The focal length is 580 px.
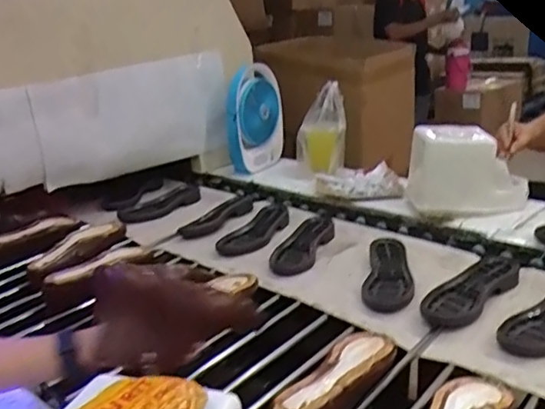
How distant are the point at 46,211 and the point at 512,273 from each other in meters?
1.125

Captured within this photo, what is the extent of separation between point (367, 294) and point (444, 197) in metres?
0.360

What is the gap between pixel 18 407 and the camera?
30.79 inches

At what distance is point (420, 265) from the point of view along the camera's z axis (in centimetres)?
111.0

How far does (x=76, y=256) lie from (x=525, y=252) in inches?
36.65

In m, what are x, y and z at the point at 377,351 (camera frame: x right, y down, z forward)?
(0.143, 0.199, 0.790)

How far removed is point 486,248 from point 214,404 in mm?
871

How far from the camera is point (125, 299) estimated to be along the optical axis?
0.654 m

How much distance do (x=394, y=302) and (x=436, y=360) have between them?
0.154m

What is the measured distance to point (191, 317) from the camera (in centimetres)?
70.9

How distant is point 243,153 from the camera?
175.8cm

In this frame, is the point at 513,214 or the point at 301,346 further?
the point at 513,214

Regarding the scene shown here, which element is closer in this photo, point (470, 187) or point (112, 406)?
point (112, 406)

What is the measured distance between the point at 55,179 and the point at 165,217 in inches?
11.78

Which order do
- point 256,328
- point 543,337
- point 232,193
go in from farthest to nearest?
point 232,193 → point 256,328 → point 543,337

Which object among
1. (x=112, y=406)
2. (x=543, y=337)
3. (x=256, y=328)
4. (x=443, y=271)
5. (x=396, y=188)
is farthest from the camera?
(x=396, y=188)

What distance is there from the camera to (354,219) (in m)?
1.415

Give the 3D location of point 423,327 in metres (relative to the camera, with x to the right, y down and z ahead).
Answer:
(0.243, 0.197, 0.939)

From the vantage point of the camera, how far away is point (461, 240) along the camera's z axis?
1227mm

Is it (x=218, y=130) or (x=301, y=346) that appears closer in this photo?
(x=301, y=346)

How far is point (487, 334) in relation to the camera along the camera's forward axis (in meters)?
0.907

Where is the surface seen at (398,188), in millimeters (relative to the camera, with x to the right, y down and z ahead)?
(326, -41, 1509)

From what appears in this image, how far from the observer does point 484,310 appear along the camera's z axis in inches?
37.98
